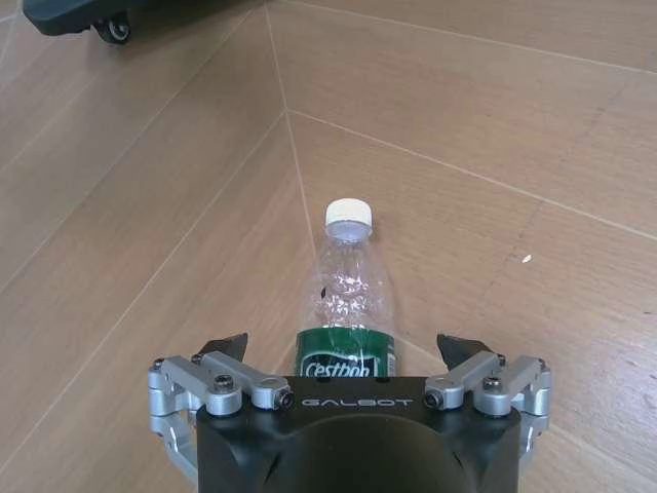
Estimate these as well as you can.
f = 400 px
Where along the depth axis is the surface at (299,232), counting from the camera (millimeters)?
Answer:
361 mm
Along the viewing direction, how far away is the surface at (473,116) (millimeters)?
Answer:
318 mm
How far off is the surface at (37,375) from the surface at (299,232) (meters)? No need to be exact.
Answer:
0.22 m
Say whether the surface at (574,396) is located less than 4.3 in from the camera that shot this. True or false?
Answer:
false
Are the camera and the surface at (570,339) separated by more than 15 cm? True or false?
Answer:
true
